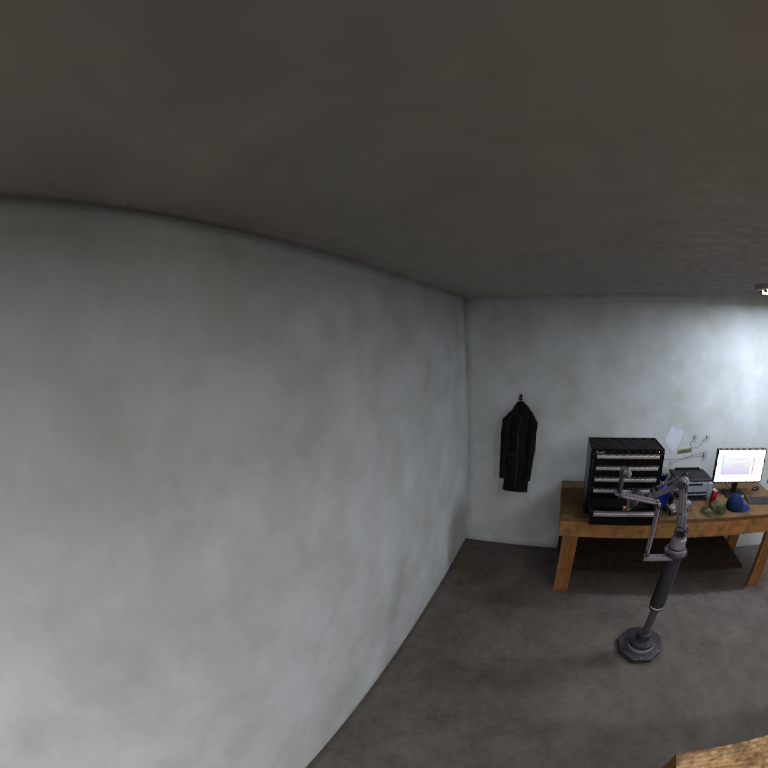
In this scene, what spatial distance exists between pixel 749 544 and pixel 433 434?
3.89m

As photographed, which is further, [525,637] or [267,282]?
[525,637]

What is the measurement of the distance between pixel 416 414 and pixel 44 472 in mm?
2053

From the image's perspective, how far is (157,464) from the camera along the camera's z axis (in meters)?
0.79

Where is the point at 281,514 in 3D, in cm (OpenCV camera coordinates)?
(-37.3, 47.5, 120.4)

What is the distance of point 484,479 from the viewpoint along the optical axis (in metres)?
3.53

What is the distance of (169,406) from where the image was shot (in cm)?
82.6

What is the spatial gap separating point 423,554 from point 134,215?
105.93 inches

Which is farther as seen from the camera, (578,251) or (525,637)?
(525,637)

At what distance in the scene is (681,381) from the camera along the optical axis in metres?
2.49

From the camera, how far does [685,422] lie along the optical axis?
2501mm

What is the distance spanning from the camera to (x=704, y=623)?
1532 millimetres

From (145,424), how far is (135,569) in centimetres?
39.0

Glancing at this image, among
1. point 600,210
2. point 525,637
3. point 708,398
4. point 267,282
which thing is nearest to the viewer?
point 600,210

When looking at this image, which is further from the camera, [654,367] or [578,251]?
[654,367]

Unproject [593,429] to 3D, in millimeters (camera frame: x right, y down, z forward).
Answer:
(1982, 430, 2957)

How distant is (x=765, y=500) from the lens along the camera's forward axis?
1.69m

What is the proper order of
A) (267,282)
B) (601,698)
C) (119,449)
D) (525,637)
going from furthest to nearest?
(525,637), (601,698), (267,282), (119,449)

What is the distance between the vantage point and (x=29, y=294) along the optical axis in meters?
0.47

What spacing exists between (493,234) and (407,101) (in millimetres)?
870

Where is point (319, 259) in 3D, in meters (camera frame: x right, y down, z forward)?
(-0.267, -0.515, 1.398)

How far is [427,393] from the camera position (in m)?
2.51

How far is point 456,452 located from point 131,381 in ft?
9.41
